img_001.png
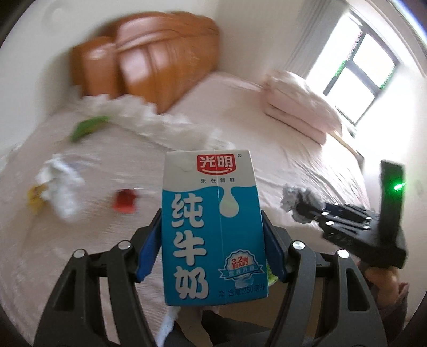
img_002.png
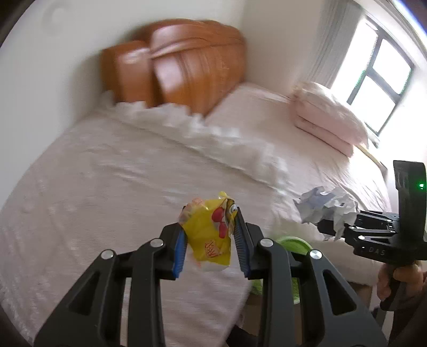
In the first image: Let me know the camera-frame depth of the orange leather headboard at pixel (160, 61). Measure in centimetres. 60.4 centimeters
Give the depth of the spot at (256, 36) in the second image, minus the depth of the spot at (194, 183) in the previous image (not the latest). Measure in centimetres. 103.8 centimeters
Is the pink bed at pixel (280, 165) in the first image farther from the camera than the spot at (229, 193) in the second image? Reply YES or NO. YES
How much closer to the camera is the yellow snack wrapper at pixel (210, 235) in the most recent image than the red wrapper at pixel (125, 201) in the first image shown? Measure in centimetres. 13.2 centimeters
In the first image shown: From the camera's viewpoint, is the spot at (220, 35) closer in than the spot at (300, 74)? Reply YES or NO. YES
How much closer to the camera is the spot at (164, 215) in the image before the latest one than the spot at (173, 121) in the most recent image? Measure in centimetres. 25.5 centimeters
